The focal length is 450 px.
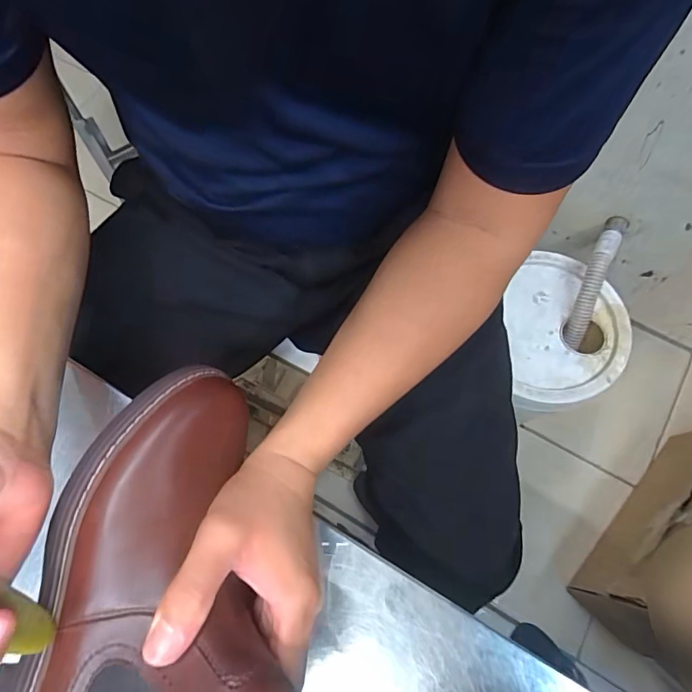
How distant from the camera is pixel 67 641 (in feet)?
0.715

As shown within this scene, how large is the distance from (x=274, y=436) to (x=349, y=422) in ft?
0.165

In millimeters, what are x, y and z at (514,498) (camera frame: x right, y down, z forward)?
(152, 139, 413)

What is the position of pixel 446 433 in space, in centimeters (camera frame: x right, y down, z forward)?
(8.6, 7.7, 39.5)

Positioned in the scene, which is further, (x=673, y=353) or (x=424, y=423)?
(x=673, y=353)

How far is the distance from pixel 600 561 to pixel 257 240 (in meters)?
0.986

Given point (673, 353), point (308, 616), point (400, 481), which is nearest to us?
point (308, 616)

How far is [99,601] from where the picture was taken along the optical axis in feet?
0.739

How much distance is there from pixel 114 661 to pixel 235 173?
1.073 ft

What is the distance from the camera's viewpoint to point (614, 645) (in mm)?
939

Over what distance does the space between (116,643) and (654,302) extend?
153.6 centimetres

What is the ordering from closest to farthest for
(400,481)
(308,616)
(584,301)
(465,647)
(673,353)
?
(308,616), (465,647), (400,481), (584,301), (673,353)

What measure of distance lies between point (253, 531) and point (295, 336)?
26.4 cm

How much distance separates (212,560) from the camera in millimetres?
222

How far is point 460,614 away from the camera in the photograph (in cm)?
30.4

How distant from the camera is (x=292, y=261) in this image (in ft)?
1.333

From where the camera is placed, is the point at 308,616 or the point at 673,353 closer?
the point at 308,616

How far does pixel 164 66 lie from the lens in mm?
264

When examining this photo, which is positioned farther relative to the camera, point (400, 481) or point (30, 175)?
point (400, 481)

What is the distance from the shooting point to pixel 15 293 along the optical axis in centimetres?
27.3

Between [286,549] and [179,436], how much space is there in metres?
0.096

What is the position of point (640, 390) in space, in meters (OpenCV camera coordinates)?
(0.723, 0.113, 1.163)

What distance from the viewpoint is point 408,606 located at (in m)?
0.305
